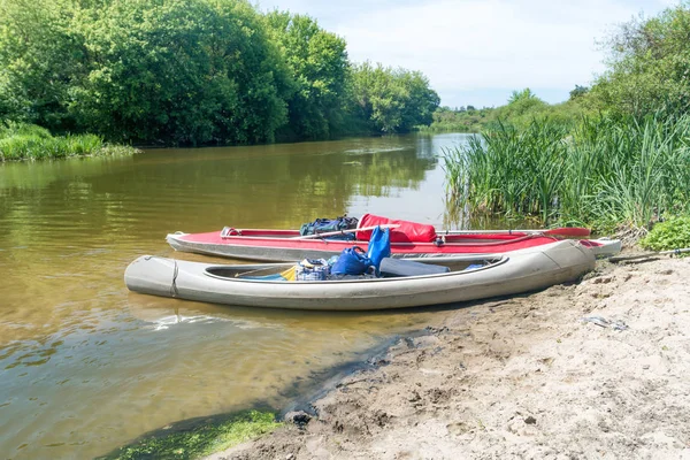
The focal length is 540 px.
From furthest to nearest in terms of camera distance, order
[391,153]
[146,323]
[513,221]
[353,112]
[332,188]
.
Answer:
1. [353,112]
2. [391,153]
3. [332,188]
4. [513,221]
5. [146,323]

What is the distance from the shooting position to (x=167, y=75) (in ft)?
88.9

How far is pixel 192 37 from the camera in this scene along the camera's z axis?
1102 inches

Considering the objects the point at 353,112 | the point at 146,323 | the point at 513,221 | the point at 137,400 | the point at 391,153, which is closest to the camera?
the point at 137,400

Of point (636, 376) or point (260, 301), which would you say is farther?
point (260, 301)

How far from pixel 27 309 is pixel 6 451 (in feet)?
8.69

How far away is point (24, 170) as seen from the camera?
56.1 ft

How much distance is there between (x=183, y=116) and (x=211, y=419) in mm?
27972

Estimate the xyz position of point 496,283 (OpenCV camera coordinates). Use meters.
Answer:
(1.56, 0.55, 5.55)

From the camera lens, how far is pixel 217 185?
14625 mm

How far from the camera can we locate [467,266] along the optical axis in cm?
625

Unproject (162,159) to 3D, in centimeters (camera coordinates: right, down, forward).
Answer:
(-742, -288, 2188)

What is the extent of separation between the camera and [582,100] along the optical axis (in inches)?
612

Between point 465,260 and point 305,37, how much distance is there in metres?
39.3

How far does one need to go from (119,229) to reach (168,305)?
4.02m

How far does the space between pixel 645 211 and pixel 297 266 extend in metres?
4.47

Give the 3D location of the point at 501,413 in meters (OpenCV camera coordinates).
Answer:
(0.86, 1.01, 2.96)

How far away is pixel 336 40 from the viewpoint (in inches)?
1684

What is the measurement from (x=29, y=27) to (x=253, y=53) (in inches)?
488

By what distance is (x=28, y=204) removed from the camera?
11.4 metres

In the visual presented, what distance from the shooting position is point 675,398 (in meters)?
2.87

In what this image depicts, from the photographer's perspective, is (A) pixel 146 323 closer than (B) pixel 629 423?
No

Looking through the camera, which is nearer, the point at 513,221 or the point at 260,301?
the point at 260,301
